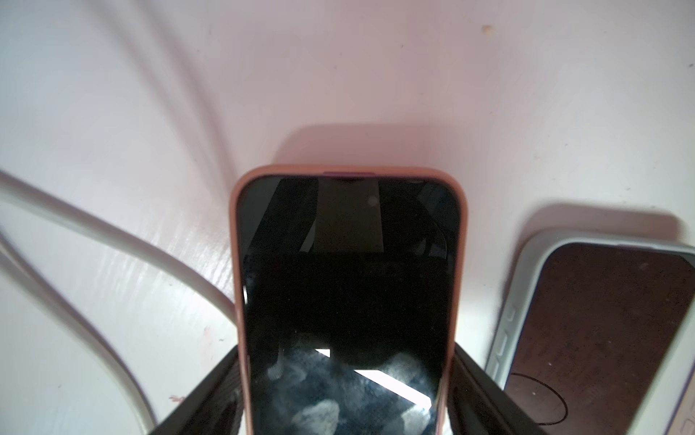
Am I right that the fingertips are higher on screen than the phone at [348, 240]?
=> No.
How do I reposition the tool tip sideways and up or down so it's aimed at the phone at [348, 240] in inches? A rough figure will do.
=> Shift it 0 in to the right and 2 in up.
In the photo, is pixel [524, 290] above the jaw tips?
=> Yes.
